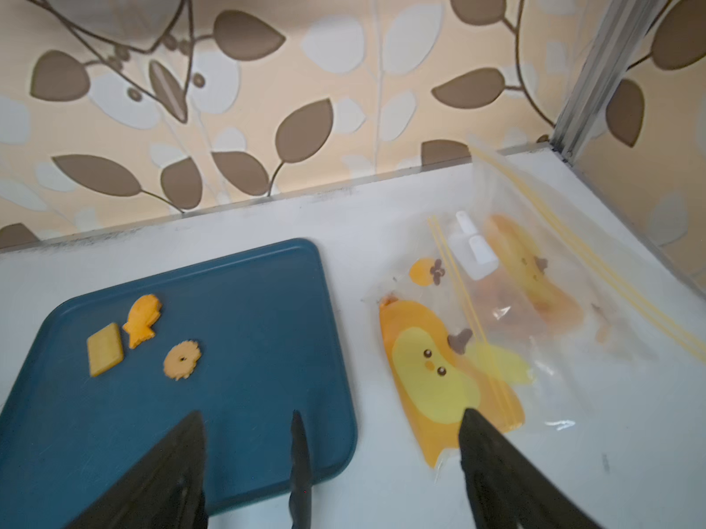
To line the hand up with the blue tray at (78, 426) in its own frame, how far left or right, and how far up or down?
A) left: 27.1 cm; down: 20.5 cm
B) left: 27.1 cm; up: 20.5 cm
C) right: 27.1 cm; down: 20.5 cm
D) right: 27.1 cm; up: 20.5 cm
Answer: A
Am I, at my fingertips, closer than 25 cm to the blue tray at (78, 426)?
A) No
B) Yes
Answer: A
